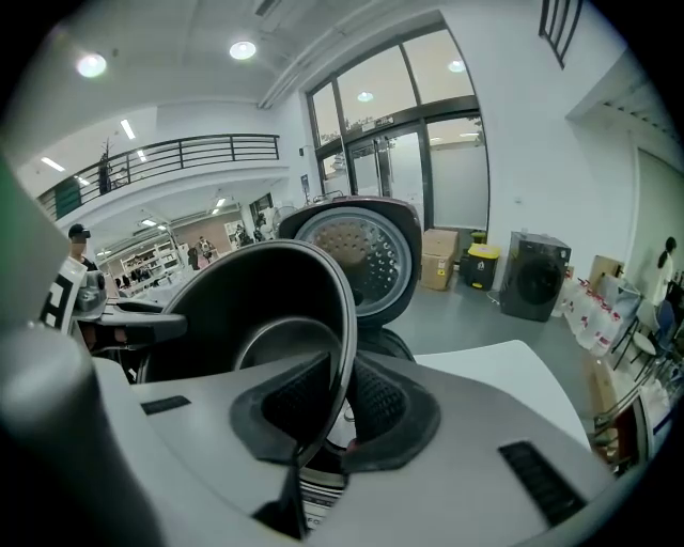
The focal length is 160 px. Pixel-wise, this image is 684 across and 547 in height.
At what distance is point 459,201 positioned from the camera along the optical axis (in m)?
2.065

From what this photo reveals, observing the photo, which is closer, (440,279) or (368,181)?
(440,279)

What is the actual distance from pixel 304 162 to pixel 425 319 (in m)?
4.171

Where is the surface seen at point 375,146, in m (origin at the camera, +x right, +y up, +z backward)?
(0.684, 2.342, -2.573)

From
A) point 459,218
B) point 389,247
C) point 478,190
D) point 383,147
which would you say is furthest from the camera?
point 383,147

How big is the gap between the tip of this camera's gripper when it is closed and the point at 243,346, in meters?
0.142

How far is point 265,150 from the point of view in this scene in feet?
11.880

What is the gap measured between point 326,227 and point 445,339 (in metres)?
1.603

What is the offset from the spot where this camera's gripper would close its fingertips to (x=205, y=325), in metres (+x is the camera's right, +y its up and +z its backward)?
(-0.156, -0.014, -0.052)

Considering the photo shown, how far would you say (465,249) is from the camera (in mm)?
2260

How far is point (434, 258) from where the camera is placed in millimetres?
1885

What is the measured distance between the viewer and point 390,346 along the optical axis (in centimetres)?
30.8

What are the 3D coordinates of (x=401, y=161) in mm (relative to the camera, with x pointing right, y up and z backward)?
(1083, 1909, -2413)

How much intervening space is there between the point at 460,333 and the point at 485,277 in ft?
3.245

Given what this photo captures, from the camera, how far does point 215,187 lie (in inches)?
126.19

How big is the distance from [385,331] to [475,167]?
9.362ft

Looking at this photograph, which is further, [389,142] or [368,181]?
[368,181]

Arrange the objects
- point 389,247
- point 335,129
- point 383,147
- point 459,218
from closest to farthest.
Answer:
point 389,247 → point 459,218 → point 383,147 → point 335,129

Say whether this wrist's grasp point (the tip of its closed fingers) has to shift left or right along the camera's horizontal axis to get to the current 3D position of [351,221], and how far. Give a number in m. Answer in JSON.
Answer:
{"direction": "right", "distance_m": 0.026}

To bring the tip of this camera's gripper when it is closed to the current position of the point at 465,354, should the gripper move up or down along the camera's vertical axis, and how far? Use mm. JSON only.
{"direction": "down", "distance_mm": 224}

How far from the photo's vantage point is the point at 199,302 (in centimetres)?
15.8

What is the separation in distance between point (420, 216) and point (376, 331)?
9.222 feet

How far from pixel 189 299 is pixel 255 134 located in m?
5.272

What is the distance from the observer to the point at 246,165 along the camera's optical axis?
3.197 m

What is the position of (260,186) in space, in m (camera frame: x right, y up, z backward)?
(-2.479, 2.644, -4.429)

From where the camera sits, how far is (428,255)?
196.3 centimetres

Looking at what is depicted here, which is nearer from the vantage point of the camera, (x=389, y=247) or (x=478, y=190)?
(x=389, y=247)
